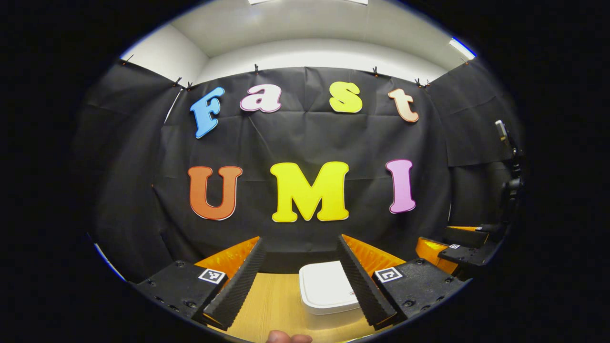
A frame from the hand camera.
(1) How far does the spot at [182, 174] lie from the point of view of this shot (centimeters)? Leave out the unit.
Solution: 66.2
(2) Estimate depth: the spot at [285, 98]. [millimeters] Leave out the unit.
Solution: 768
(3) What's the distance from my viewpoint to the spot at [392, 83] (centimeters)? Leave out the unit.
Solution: 74.9
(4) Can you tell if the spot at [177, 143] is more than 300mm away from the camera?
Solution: Yes
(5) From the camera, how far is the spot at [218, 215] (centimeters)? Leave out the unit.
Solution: 67.4
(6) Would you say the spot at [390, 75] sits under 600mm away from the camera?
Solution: No
